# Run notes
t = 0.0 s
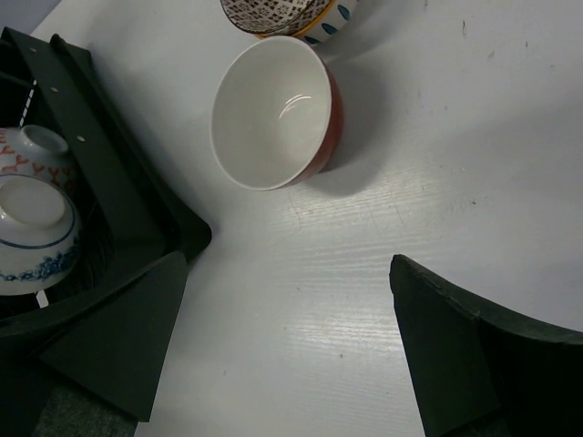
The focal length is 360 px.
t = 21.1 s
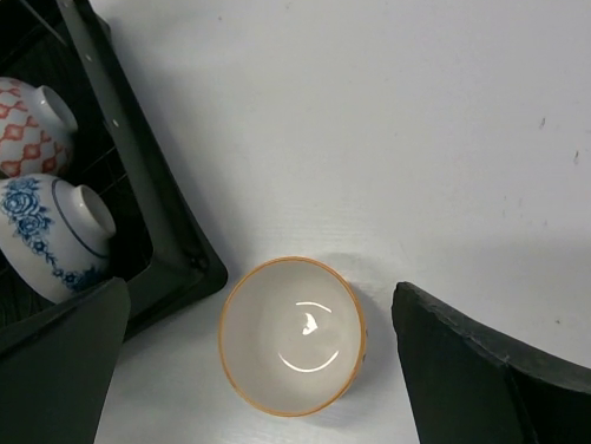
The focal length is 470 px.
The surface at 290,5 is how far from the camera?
492 mm from the camera.
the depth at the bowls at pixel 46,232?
Close to 325 mm.
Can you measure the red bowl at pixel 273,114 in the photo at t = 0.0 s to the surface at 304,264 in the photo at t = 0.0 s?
Close to 141 mm.
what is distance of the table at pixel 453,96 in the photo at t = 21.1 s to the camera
Looks like 399 mm.
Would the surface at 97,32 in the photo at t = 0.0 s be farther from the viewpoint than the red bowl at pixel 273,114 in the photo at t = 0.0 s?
Yes
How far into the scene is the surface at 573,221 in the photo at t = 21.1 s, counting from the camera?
It's 338 mm away.
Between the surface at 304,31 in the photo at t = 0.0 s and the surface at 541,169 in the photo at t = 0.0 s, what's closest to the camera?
Pretty sure it's the surface at 541,169 in the photo at t = 0.0 s.
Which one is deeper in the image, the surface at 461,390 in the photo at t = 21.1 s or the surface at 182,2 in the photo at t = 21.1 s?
The surface at 182,2 in the photo at t = 21.1 s is deeper.
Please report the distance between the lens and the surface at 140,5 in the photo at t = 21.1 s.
The camera is 577 mm from the surface at 140,5 in the photo at t = 21.1 s.
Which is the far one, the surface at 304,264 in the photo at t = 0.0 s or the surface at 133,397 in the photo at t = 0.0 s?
The surface at 304,264 in the photo at t = 0.0 s, it's more distant.
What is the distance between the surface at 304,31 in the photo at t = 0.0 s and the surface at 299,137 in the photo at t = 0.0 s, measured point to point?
Just about 90 mm.
